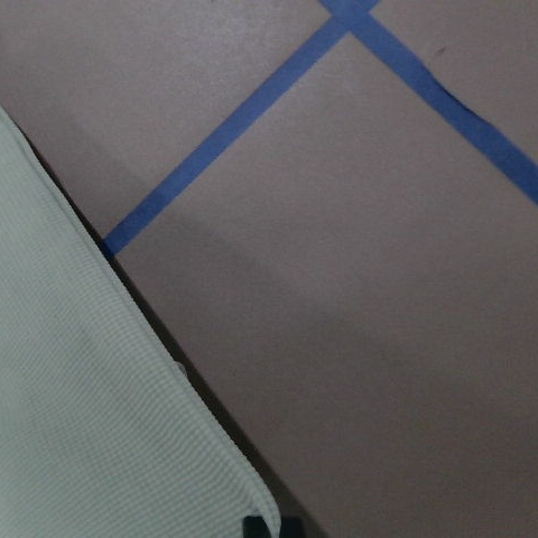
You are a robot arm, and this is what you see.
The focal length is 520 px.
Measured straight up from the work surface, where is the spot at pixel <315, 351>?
0.0 cm
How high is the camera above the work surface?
20.5 cm
